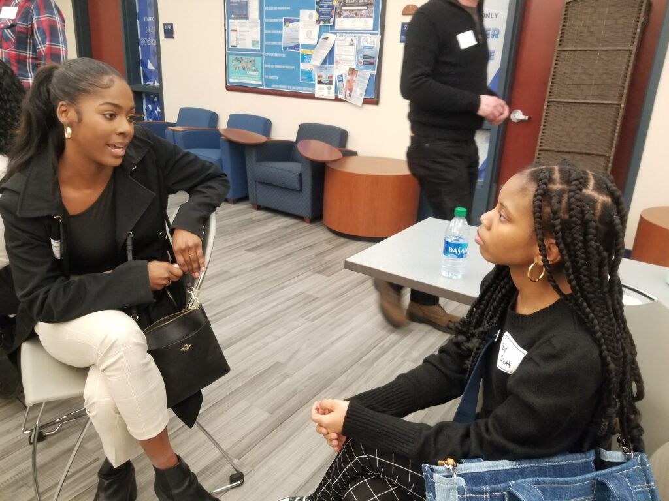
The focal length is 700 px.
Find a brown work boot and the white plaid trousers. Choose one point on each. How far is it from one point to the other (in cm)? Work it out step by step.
Brown work boot: at (432, 316), depth ~ 294.7 cm
White plaid trousers: at (112, 378), depth ~ 166.1 cm
Gap across the image ~ 94.0 cm
Depth gap = 294.7 - 166.1 = 128.6 cm
Total distance = sqrt(gap across the image**2 + depth gap**2) = sqrt(94.0**2 + 128.6**2) = 159.3 cm
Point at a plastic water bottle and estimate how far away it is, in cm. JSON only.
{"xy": [455, 245], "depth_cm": 188.6}
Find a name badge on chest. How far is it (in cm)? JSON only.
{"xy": [509, 355], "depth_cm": 142.9}
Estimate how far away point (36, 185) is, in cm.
174.1
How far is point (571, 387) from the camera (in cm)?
130.1
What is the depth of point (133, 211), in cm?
188.7
